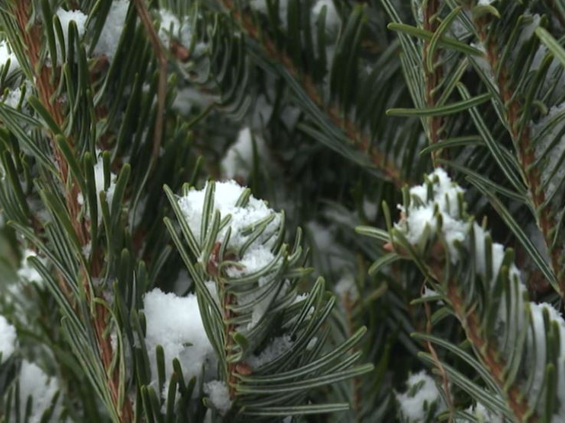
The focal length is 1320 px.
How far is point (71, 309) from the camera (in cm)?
29.3
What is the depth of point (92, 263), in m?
0.286
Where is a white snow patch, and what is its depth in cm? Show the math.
Pixel: (177, 332)
Edges: (154, 288), (199, 377)
Apparent size = sqrt((199 - 154)^2 + (377 - 288)^2) = 100 px
Real size ≈ 2.2 cm
Depth = focal length * real size / apparent size = 1320 * 2.2 / 100 = 29.0 cm
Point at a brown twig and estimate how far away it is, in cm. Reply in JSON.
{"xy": [71, 195], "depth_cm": 28.6}
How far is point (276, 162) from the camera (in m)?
0.359
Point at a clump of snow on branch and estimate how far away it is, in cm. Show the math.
Pixel: (237, 224)
Edges: (190, 189), (273, 256)
Apparent size = sqrt((273 - 190)^2 + (256 - 189)^2) = 107 px
Real size ≈ 2.1 cm
Depth = focal length * real size / apparent size = 1320 * 2.1 / 107 = 25.9 cm
